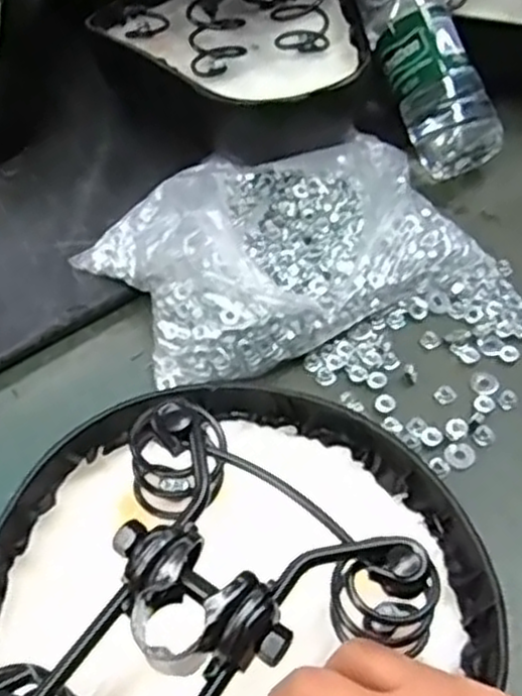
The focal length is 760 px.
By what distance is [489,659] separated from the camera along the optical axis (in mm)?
317

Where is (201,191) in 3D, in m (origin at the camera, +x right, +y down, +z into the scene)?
(-0.040, -0.106, 0.514)

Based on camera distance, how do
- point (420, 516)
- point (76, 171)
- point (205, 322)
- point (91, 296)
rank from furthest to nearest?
1. point (76, 171)
2. point (91, 296)
3. point (205, 322)
4. point (420, 516)

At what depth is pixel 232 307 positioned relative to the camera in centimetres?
47.5

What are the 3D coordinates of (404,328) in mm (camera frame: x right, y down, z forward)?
(97, -13, 513)

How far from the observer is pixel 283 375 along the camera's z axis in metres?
0.496

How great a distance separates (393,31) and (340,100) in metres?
0.085

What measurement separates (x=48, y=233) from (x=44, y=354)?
0.108 metres

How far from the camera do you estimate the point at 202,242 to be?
474 mm

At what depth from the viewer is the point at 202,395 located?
1.312 feet

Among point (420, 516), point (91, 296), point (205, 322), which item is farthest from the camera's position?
point (91, 296)

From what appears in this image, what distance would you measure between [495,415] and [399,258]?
0.411 feet

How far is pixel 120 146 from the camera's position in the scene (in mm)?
635

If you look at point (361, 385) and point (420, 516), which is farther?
point (361, 385)

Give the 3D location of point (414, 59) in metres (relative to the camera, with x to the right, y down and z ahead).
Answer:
(0.117, -0.220, 0.578)

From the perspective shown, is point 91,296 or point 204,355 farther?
point 91,296

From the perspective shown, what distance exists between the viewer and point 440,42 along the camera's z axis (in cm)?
58.4

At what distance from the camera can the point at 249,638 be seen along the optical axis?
26.7 centimetres

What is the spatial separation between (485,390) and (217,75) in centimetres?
31.2

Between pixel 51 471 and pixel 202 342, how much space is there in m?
0.151

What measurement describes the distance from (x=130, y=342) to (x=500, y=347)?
0.814ft

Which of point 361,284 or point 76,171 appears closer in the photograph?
point 361,284

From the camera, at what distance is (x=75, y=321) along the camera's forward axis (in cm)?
52.7
